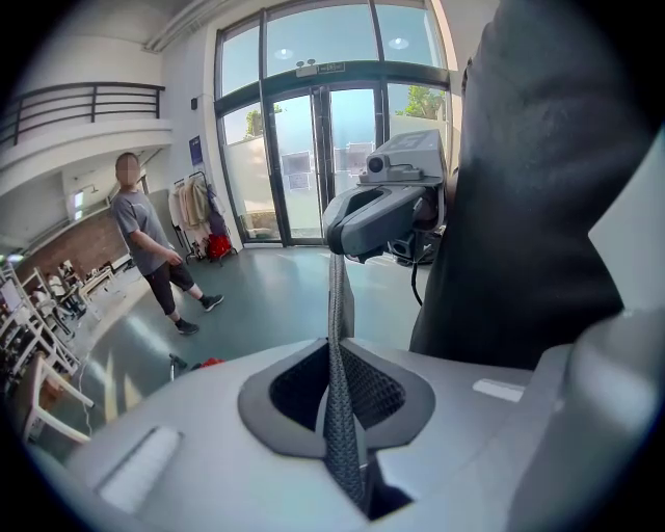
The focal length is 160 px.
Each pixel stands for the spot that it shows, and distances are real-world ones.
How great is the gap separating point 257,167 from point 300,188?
778mm

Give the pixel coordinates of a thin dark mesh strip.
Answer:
(333,302)

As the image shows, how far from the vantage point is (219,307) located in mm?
1486

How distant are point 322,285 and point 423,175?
1.643 meters

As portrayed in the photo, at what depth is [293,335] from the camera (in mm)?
1224

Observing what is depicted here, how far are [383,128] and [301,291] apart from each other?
2.184m

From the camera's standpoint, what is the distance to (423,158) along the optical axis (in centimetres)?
12.9

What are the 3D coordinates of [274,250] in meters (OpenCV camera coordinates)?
(-0.952, -0.188, 2.492)

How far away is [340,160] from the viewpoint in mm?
1836

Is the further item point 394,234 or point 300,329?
point 300,329

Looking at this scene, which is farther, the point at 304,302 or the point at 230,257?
the point at 230,257

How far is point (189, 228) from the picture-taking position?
1.805 meters

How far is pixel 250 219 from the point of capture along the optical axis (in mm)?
2510

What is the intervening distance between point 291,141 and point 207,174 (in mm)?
1370

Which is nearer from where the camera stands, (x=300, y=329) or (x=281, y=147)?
(x=300, y=329)

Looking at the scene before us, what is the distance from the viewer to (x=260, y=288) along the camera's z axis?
173.5cm

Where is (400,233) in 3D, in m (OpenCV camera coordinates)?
(0.058, -0.025, 0.128)

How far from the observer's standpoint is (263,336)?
3.986ft
